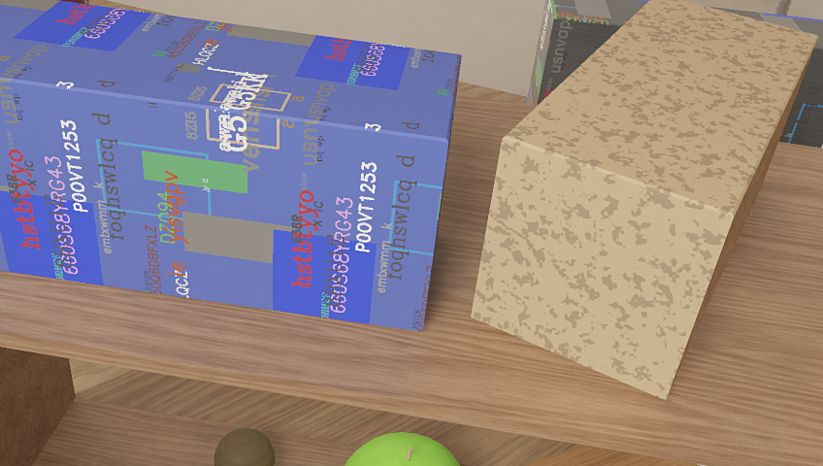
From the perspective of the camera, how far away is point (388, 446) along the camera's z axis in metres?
0.527

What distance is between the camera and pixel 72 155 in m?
0.276

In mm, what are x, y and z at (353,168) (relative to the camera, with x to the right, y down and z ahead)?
(-18, -20, 267)

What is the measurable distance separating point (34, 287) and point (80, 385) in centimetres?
150.2

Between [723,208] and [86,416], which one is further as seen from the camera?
[86,416]

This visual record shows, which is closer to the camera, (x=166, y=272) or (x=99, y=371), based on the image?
(x=166, y=272)

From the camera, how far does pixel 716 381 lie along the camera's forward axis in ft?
0.972

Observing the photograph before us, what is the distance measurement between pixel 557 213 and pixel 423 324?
0.062 meters

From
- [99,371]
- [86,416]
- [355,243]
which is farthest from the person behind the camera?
[99,371]

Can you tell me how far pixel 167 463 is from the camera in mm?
594

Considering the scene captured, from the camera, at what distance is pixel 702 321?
1.056 feet

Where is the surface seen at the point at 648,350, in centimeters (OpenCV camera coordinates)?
(7.6, 3.8, 27.9)

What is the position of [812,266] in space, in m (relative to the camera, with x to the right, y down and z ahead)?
(0.165, 0.014, 0.359)

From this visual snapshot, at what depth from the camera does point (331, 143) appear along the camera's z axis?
0.263 meters

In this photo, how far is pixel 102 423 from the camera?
2.023 ft

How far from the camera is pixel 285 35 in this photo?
30.9cm

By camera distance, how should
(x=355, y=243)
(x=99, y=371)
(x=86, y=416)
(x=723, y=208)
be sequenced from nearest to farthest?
(x=723, y=208) → (x=355, y=243) → (x=86, y=416) → (x=99, y=371)

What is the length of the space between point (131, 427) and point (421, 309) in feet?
1.295

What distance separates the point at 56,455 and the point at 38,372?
0.064 metres

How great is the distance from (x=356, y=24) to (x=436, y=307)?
2787 mm

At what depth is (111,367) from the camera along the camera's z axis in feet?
5.693

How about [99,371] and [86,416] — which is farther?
[99,371]

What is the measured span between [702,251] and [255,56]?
156 mm
